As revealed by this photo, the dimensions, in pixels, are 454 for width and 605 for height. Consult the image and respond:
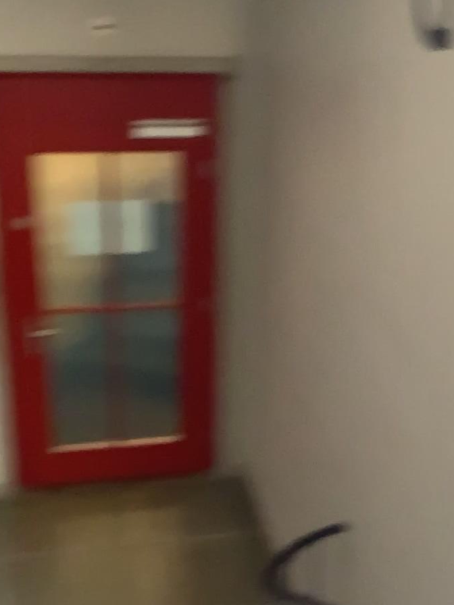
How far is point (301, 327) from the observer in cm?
478

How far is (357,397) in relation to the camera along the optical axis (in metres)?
4.06

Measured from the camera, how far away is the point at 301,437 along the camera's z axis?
15.9 feet

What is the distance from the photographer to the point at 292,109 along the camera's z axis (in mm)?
4831

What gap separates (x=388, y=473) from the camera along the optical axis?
148 inches

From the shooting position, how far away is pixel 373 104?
3740mm

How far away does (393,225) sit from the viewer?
3.59 metres
